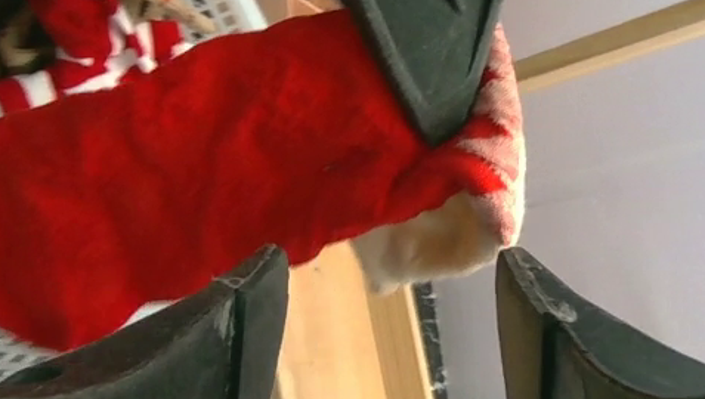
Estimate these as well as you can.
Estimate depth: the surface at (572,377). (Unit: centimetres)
7.7 cm

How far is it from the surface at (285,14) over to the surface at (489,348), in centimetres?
49.3 cm

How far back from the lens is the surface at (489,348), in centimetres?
81.2 cm

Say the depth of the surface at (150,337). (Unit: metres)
0.093 m

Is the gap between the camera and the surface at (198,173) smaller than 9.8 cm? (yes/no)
no

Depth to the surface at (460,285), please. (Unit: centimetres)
84.4 cm

